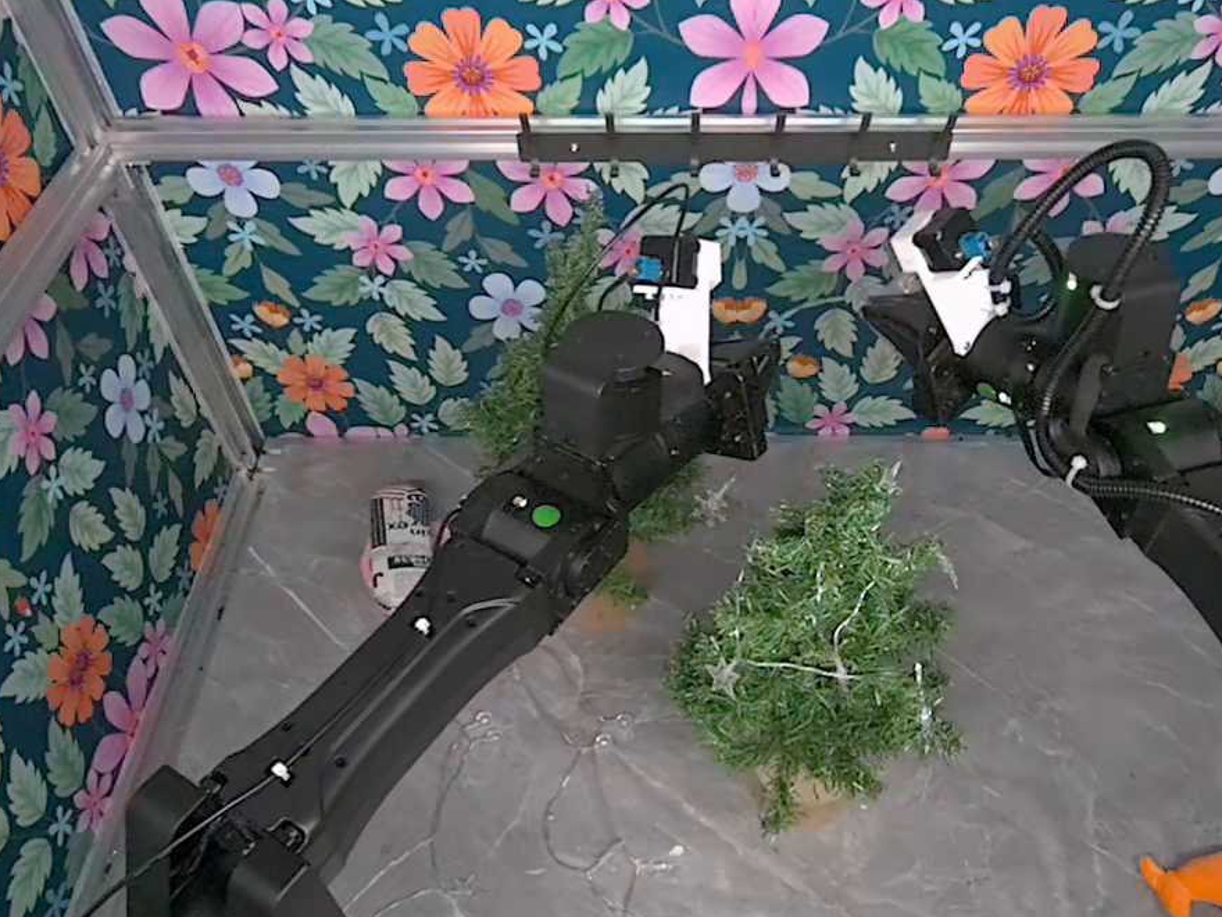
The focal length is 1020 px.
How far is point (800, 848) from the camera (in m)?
0.914
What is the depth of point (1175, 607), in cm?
108.1
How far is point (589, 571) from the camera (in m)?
0.570
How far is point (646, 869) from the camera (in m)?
0.900
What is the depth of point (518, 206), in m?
1.019
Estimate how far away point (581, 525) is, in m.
0.559
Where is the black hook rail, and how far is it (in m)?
(867, 145), 0.934 m
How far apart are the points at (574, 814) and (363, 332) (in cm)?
58.7
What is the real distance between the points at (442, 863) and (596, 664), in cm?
24.1
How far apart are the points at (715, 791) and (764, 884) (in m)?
0.095
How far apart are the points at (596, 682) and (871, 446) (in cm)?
46.0
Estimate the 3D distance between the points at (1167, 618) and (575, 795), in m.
0.641
